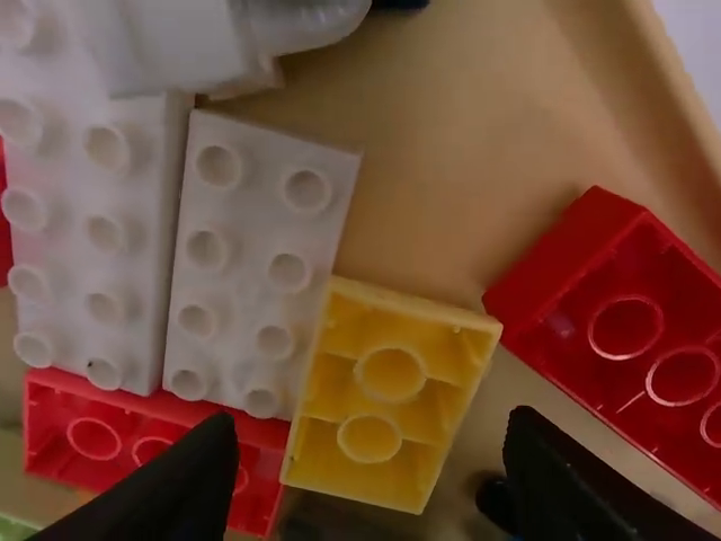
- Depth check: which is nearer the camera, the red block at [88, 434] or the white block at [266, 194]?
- the white block
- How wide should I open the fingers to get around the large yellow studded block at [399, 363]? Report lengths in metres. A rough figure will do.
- 0.03 m
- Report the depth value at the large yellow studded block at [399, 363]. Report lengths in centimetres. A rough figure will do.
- 9 cm
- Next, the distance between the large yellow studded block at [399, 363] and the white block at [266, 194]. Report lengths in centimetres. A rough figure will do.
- 4 cm
